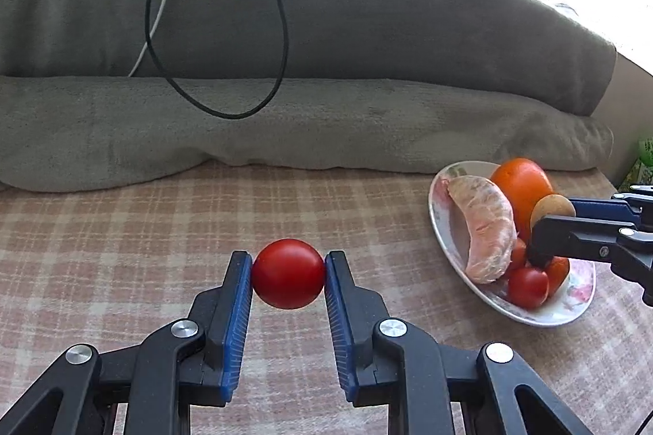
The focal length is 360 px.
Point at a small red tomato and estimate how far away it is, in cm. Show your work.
Location: (287, 273)
Endpoints: (288, 238), (288, 310)
Size in pixels = 310 - 238 = 72 px
Real size ~ 2.4 cm
Depth = focal length * real size / size in pixels = 360 * 2.4 / 72 = 12.0 cm
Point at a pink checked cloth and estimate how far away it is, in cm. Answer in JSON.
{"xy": [65, 248], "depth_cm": 21.4}
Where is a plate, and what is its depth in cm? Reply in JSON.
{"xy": [577, 295], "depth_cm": 20.2}
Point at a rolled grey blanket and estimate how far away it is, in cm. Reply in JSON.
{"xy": [237, 128], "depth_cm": 26.9}
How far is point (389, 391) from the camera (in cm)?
6.6
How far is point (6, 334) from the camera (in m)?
0.153
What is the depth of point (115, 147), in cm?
25.8
